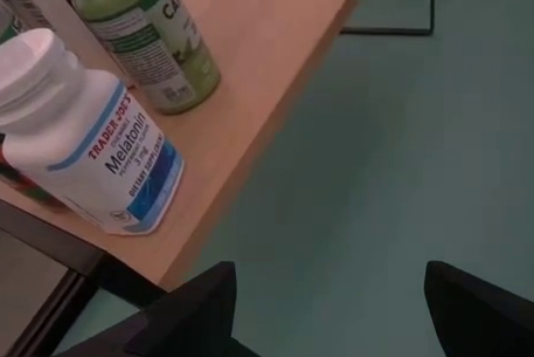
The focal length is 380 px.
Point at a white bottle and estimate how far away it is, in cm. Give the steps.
Location: (88, 145)
Edges: (37, 183), (114, 76)
Size in pixels = √((114 − 37)² + (183 − 76)²) = 132 px
Physical size ≈ 5.1 cm
Distance from the camera = focal length × physical size ÷ size in pixels = 380 × 5.1 ÷ 132 = 14.7 cm
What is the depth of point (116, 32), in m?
0.185
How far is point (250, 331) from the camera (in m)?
0.294
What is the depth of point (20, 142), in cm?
13.4
